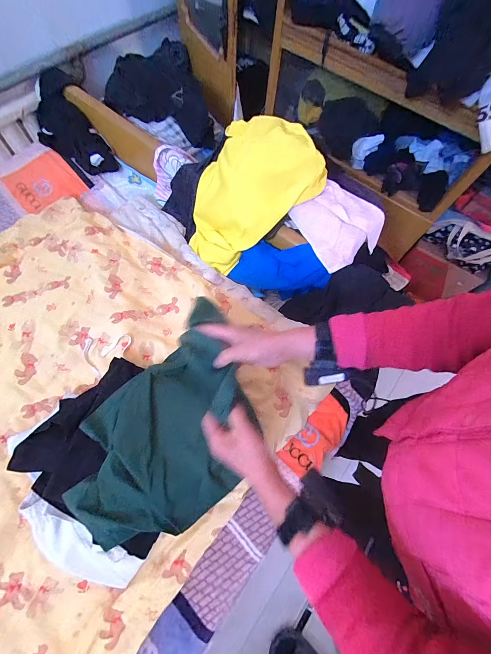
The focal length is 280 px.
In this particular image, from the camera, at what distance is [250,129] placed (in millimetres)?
727

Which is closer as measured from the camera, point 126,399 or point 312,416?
point 126,399

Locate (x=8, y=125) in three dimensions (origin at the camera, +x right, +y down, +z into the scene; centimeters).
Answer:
(-82.9, -70.6, 97.0)

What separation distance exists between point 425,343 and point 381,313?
68mm

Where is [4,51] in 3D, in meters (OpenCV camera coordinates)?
(-1.132, -1.293, 1.302)

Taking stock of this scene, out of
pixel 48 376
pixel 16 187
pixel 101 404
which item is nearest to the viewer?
pixel 101 404

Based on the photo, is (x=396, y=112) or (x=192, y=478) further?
(x=396, y=112)

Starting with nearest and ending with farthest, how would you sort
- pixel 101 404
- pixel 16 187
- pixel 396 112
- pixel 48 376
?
pixel 101 404 < pixel 48 376 < pixel 16 187 < pixel 396 112

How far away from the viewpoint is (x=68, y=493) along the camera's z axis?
56.0 cm

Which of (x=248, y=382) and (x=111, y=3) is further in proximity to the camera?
(x=111, y=3)

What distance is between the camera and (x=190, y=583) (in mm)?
620

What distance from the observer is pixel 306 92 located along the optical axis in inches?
43.11

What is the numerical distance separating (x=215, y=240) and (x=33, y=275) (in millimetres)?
548

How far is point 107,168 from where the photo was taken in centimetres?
98.8

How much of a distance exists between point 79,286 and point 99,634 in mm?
805

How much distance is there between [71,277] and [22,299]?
14.2 centimetres

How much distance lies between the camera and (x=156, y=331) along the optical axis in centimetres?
76.4

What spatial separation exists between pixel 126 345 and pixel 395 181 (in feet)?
3.997

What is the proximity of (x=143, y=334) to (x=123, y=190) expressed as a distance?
1.952 ft

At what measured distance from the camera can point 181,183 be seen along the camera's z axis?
0.867m

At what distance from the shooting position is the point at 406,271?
137.3cm

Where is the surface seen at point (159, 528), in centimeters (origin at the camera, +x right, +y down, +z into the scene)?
(-17.9, 42.0, 57.7)

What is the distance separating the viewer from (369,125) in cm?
118.8
